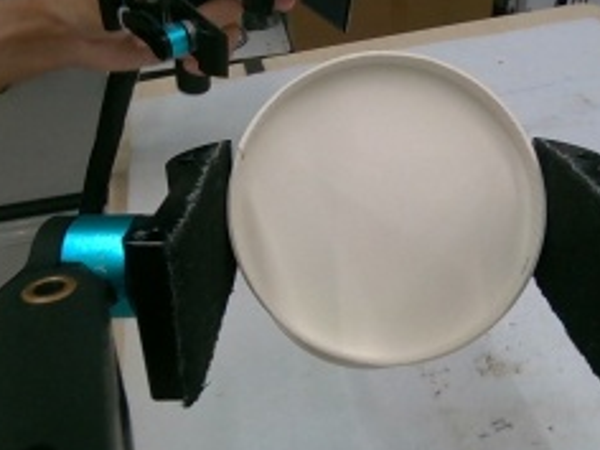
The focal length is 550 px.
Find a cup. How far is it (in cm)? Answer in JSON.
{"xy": [385, 207], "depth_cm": 9.6}
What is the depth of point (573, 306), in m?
0.091
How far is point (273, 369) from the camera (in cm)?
27.4
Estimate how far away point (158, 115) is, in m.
0.509
